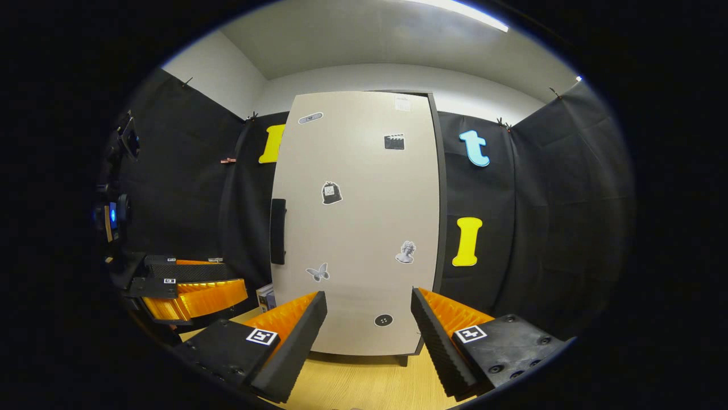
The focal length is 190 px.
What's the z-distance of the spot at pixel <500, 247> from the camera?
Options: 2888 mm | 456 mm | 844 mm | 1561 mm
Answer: 844 mm
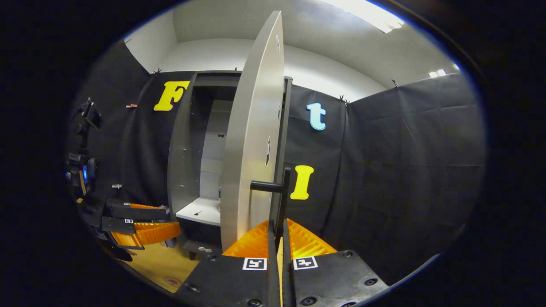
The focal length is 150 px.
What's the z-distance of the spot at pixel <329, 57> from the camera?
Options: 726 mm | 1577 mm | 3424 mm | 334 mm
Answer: 1577 mm
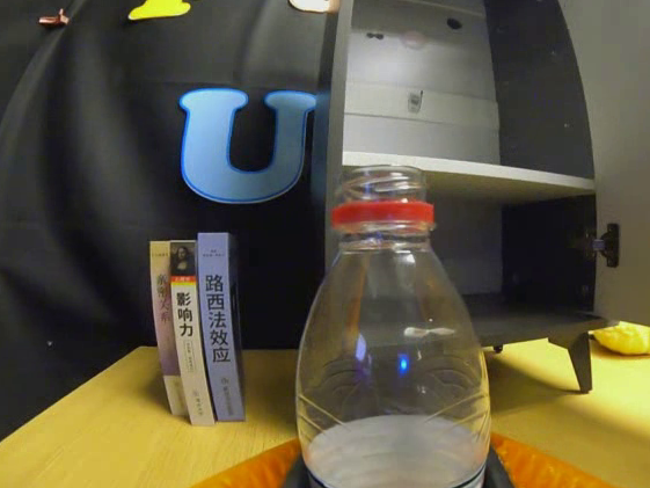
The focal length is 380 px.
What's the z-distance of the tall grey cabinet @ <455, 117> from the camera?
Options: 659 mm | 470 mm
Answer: 659 mm
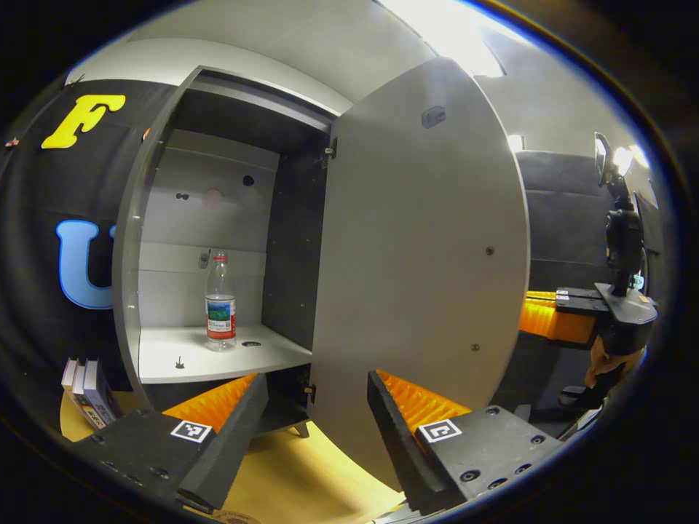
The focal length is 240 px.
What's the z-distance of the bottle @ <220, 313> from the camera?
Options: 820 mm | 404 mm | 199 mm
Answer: 404 mm
